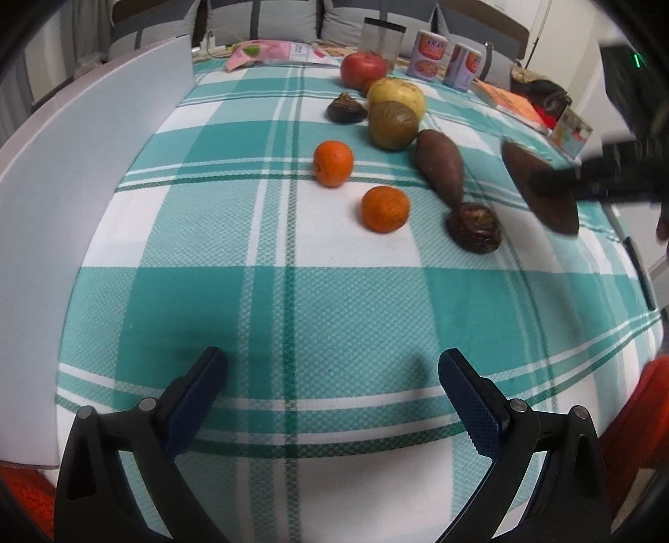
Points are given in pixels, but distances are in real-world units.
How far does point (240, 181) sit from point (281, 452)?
17.4 centimetres

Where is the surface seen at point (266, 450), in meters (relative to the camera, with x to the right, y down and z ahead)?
(-0.029, 0.077, 0.094)

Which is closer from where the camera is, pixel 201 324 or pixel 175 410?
pixel 175 410

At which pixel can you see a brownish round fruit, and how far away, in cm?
(393, 125), 18.9 cm

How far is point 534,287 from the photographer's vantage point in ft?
0.514

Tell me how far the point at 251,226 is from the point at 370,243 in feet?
0.245

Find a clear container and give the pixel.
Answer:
(383, 40)

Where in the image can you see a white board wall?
[84,200]

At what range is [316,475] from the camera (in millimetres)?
90

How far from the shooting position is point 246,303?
128 millimetres

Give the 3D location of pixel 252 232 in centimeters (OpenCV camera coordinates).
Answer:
(-4.8, -2.7, 15.1)

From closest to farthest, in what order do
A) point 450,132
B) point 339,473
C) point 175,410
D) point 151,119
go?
point 175,410
point 339,473
point 151,119
point 450,132

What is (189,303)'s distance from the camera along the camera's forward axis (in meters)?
0.124

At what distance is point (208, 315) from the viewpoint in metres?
0.122

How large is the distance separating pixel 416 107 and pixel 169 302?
0.275m

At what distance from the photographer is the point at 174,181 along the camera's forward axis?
0.555 feet

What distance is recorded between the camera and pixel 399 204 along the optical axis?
0.149 metres

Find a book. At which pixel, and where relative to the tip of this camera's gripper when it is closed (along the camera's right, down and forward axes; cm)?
[516, 104], offset (47.7, -47.7, 29.0)

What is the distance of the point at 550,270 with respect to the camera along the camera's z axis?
17.0 cm

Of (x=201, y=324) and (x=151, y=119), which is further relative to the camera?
(x=151, y=119)

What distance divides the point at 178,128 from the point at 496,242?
32.2cm

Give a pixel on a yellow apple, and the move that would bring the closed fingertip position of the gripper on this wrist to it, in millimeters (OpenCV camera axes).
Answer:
(397, 94), offset (67, -218, 76)

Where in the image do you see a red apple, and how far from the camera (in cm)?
(362,70), 26.7 cm
